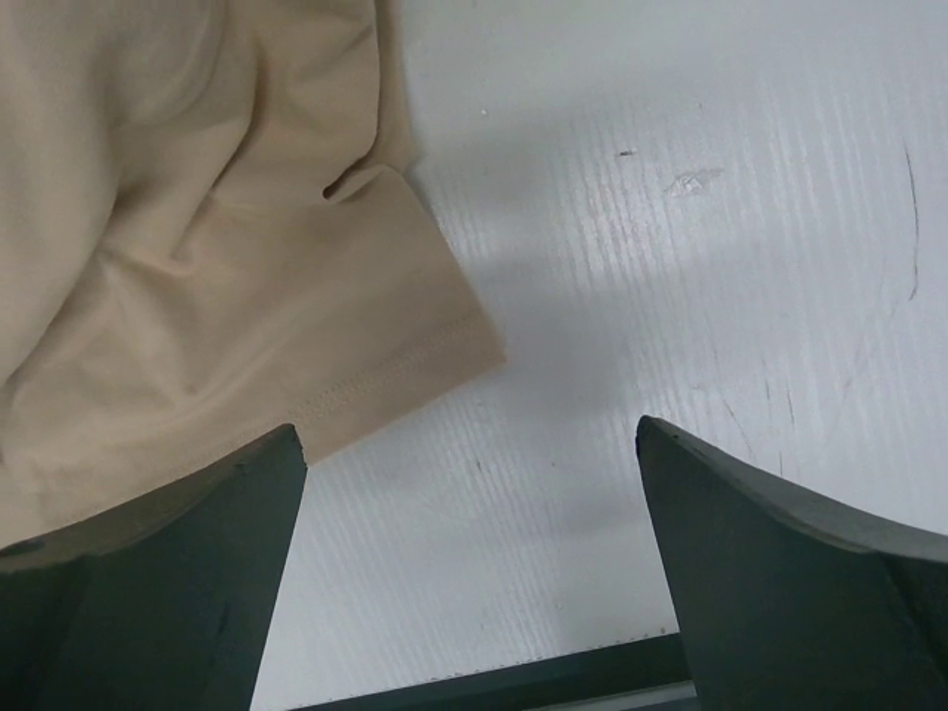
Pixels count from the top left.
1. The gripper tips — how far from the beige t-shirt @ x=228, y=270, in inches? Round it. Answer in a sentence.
The distance from the fingertips to the beige t-shirt @ x=228, y=270 is 5in.
